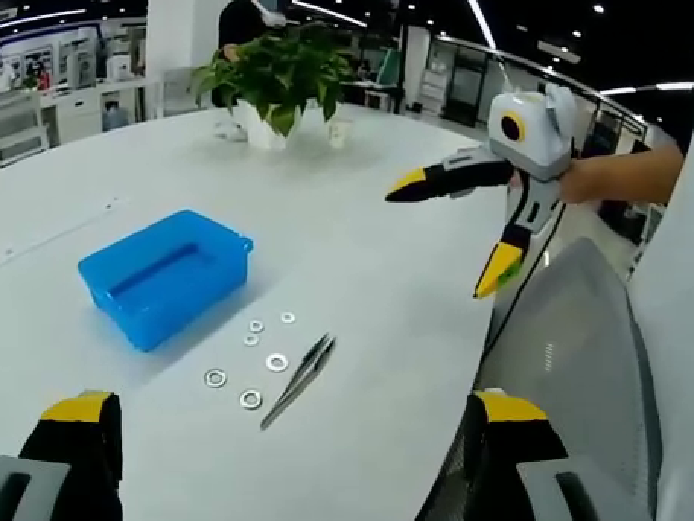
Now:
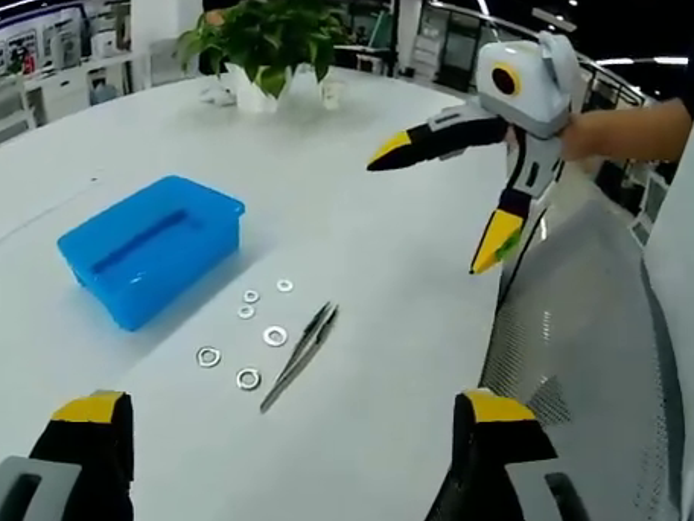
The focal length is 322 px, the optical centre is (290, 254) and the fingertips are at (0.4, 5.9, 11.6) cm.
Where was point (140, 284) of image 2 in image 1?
[154, 310]
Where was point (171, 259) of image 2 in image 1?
[184, 290]
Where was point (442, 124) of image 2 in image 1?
[455, 164]
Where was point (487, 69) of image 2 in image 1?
[497, 117]
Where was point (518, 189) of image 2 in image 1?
[519, 225]
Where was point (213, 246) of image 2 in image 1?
[222, 279]
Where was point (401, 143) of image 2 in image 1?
[416, 179]
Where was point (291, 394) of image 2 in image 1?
[290, 415]
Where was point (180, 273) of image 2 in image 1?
[192, 302]
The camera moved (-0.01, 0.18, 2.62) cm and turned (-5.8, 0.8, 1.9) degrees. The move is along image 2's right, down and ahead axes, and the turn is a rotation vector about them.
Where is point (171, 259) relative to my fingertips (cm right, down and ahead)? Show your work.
Same point in image 1: (184, 290)
Lens distortion: small
Corrected for the turn = (184, 290) rotated by (5.8, -0.8, -1.9) degrees = (180, 261)
Disparity in x = 180 - 171 = 9 px, too small to triangulate
Depth ~ 26.2 cm
Right of the camera ~ -10.2 cm
Down from the camera ~ 0.5 cm
From the fingertips = (right, down, depth) - fingertips = (-10.2, 0.5, 26.2) - (0.4, 5.9, 11.6) = (-10.6, -5.4, 14.6) cm
Would the fingertips close on that exact spot? no
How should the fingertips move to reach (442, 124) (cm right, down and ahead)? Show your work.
Same point in image 1: (455, 164)
Lens distortion: too large to triangulate
Depth ~ 23.6 cm
Right of the camera ~ 12.8 cm
Down from the camera ~ -11.0 cm
From the fingertips = (right, down, depth) - fingertips = (12.8, -11.0, 23.6) - (0.4, 5.9, 11.6) = (12.4, -16.9, 12.0) cm
Would the fingertips close on that exact spot? no
